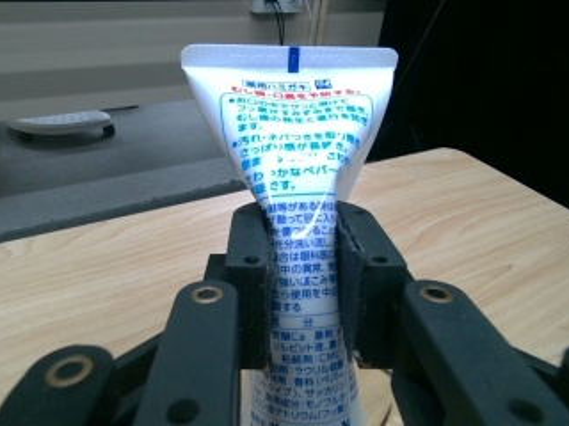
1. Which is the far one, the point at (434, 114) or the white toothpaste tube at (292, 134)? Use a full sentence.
Looking at the point at (434, 114) and the white toothpaste tube at (292, 134), the one further back is the point at (434, 114).
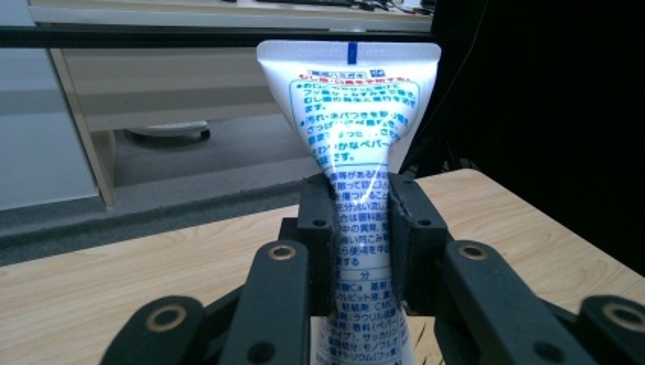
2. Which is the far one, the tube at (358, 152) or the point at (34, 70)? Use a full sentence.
Looking at the tube at (358, 152) and the point at (34, 70), the one further back is the point at (34, 70).
